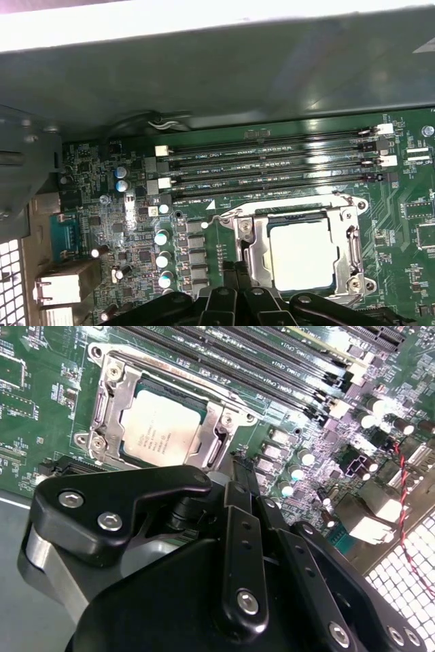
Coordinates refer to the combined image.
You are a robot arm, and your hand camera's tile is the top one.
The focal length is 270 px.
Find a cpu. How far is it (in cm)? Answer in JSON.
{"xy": [301, 261], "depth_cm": 17.6}
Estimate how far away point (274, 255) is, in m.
0.18
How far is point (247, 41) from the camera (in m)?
0.08
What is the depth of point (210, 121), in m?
0.18
